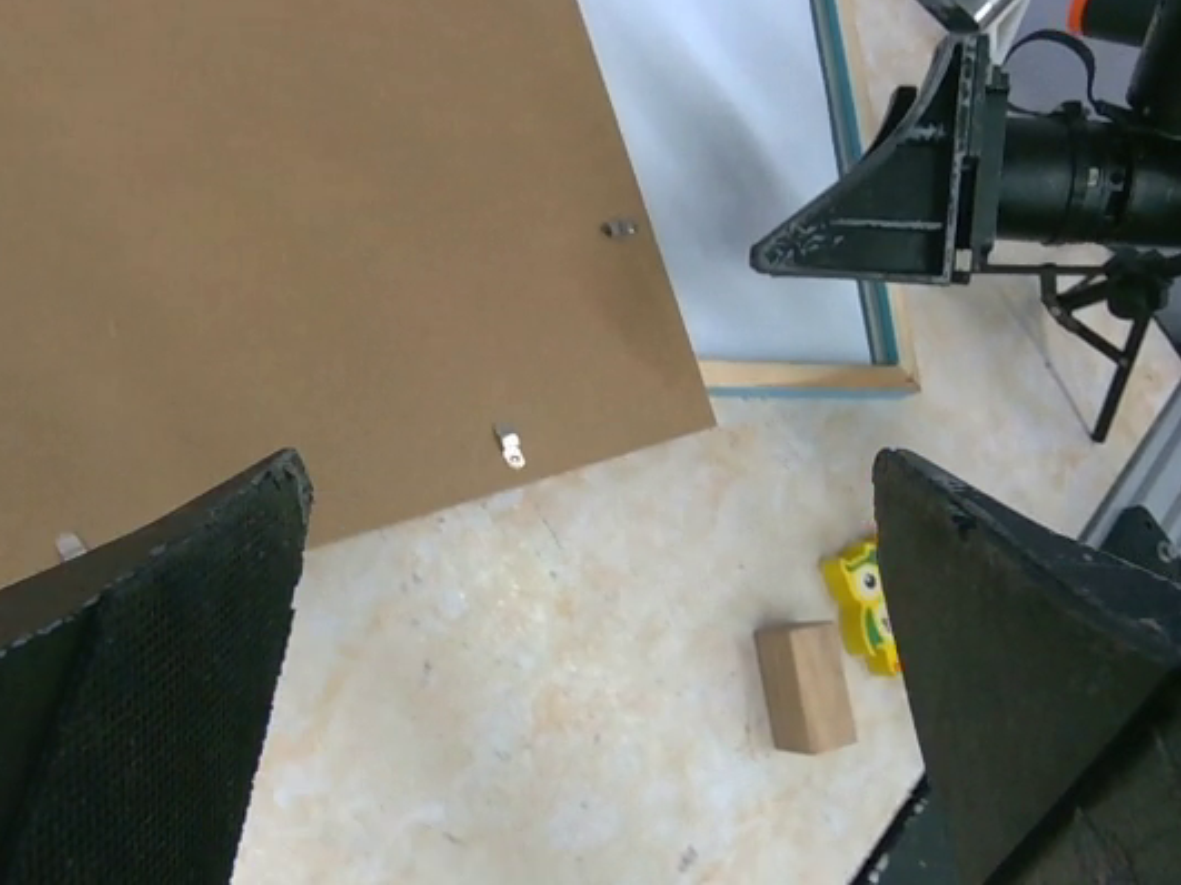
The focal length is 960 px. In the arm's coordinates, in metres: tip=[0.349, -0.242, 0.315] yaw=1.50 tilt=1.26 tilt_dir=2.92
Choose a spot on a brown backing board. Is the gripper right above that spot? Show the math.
Brown backing board: pixel (134, 205)
Spot straight below the gripper: (295, 622)
Offset right in the picture: about -0.088 m
Offset up in the picture: about 0.163 m
Picture right, in the arm's axes = (cos(yaw), sin(yaw)) = (cos(1.50), sin(1.50)) = (0.071, 0.997)
Picture up, in the arm's axes = (-sin(yaw), cos(yaw)) = (-0.997, 0.071)
Move = offset right * picture right + offset up * picture up = -0.088 * (0.071, 0.997) + 0.163 * (-0.997, 0.071) = (-0.169, -0.076) m
New position = tip + move = (0.349, -0.242) + (-0.169, -0.076) = (0.180, -0.318) m
Length of the move = sqrt((-0.169)^2 + (-0.076)^2) = 0.185 m
Lined up (within 0.02 m)? 0.185 >= 0.02, so no
